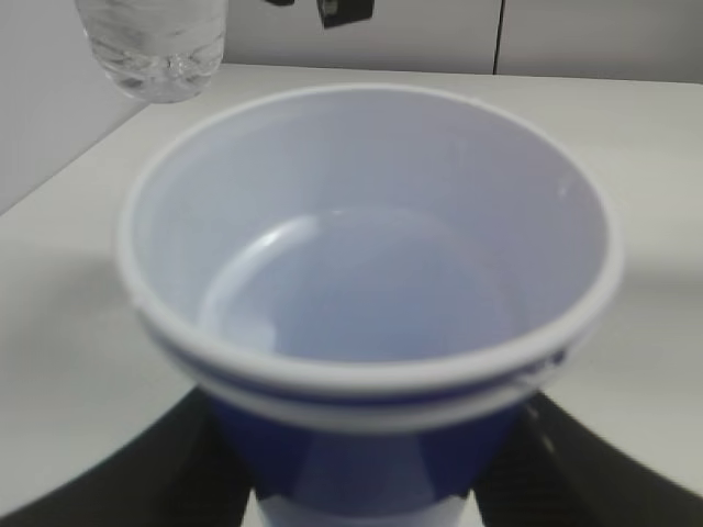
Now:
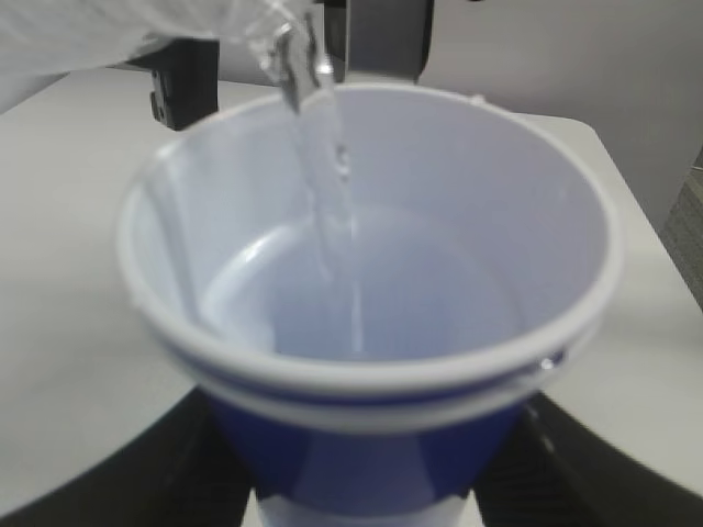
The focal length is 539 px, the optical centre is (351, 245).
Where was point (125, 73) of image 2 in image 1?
[243, 66]
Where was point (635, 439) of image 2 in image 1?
out of view
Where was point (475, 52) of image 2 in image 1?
[591, 17]
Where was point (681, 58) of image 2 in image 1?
out of view
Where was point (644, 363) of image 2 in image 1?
out of view
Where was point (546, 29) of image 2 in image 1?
out of view
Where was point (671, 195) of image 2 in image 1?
out of view
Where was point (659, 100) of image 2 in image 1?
out of view
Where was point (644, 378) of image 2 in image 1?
out of view
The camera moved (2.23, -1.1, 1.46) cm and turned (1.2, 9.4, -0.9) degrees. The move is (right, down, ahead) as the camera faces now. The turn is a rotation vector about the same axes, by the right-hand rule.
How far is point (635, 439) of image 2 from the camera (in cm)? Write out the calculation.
Same point in image 1: out of view, so can't triangulate
Estimated depth ≈ 26.2 cm
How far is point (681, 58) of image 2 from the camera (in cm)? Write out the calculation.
Same point in image 1: out of view, so can't triangulate
Estimated depth ≈ 56.2 cm
